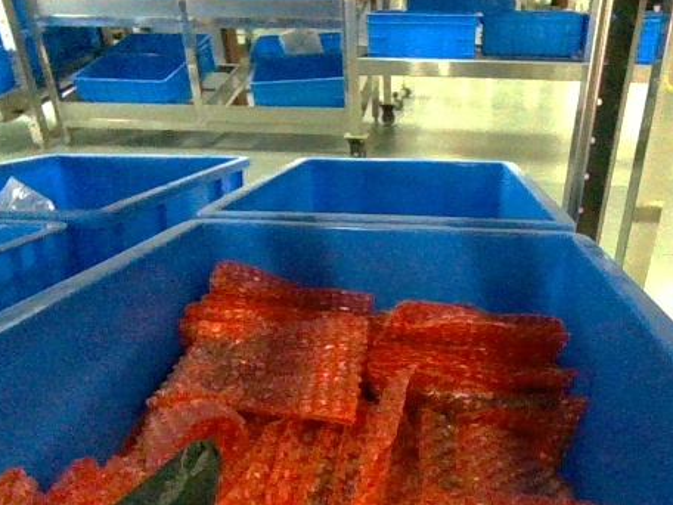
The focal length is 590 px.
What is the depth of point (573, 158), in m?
0.789
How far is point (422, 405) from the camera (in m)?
0.410
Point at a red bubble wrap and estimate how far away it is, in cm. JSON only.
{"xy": [288, 369], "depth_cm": 40.1}
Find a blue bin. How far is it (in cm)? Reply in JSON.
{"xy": [340, 191], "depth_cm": 96.7}
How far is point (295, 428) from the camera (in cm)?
36.2
